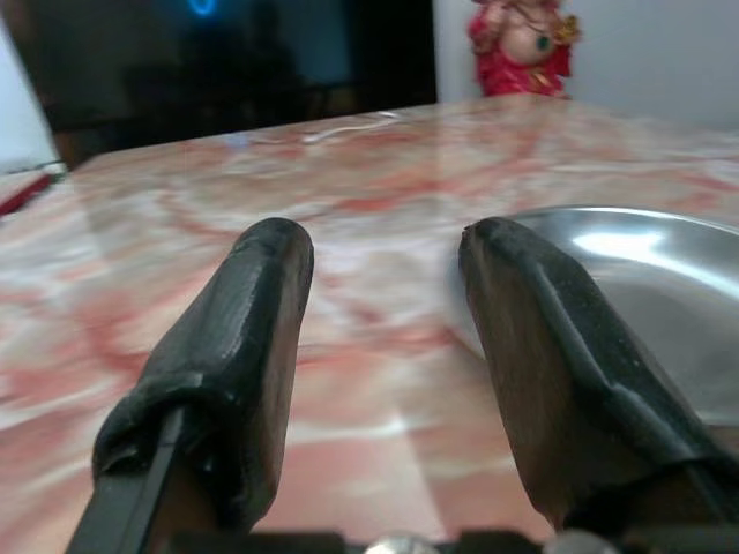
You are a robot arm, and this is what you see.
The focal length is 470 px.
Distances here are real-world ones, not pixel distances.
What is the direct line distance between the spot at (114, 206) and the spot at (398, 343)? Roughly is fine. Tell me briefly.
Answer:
I get 18 inches.
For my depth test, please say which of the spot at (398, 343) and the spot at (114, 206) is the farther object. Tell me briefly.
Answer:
The more distant is the spot at (114, 206).
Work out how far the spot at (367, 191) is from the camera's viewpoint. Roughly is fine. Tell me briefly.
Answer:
Its depth is about 20 inches.
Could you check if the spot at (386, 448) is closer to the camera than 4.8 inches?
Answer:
no
